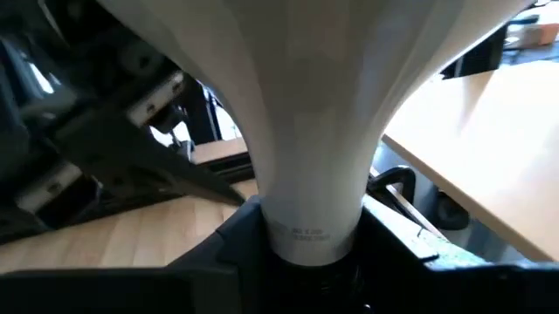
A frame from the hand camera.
What's the range from the camera to pixel (242, 165)? A rough figure will do. Reply in plain English.
The camera is 50 centimetres from pixel (242, 165).
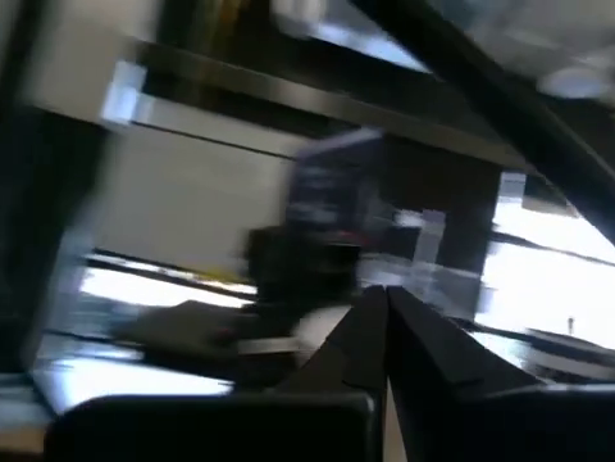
What's the range from the camera to pixel (44, 155)? A rough figure will do. Reply in plain English.
The camera is 269 centimetres from pixel (44, 155).
